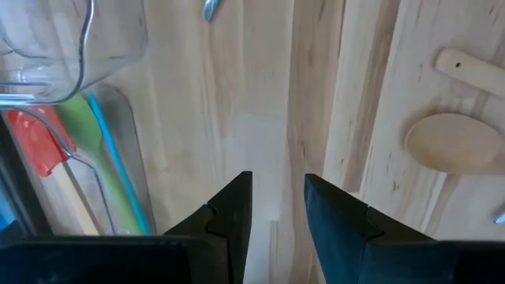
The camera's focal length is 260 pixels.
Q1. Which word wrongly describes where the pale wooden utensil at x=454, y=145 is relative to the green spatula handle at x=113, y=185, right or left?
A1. left

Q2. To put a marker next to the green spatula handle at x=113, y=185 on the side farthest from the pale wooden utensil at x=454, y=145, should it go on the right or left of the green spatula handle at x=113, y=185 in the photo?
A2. left

